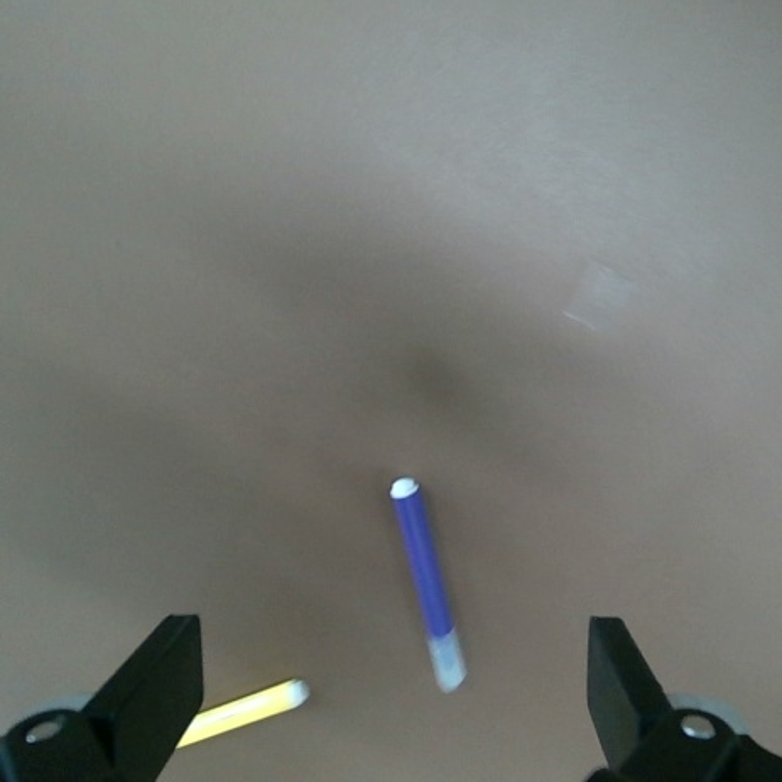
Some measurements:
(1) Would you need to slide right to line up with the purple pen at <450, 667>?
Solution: Yep.
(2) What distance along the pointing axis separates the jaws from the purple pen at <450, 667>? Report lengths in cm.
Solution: Roughly 22.1 cm.
